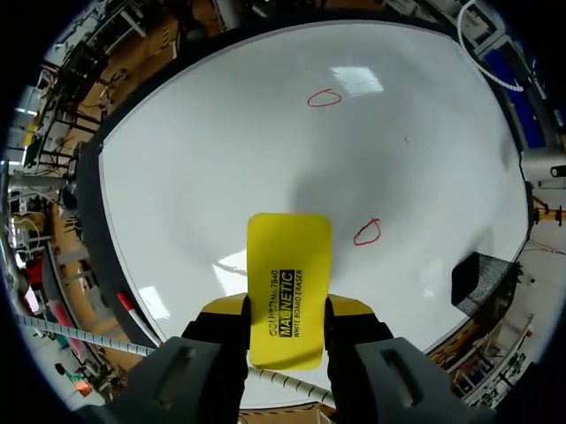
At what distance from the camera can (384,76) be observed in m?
0.174

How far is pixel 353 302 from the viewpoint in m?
0.087

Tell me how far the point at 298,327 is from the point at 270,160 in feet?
0.516

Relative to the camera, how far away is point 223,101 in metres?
0.188

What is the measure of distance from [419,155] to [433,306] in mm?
212

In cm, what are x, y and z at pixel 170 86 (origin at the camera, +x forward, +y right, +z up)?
(19.0, -17.9, 19.9)

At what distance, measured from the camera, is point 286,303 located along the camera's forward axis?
9.2 cm

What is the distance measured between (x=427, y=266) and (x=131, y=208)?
16.34 inches

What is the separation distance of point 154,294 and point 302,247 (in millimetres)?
251

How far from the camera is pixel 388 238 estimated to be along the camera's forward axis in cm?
18.6

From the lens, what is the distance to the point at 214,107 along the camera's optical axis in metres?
0.189

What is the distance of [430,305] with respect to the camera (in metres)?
0.186

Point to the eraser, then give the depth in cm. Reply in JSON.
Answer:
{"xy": [288, 282], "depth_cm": 9.3}

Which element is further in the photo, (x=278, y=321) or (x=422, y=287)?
(x=422, y=287)

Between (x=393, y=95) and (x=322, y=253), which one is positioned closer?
(x=322, y=253)

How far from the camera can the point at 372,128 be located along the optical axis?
0.181 meters

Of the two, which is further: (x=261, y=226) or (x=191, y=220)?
(x=191, y=220)

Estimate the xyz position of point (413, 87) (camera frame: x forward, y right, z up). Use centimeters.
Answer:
(17.2, 18.0, 18.4)
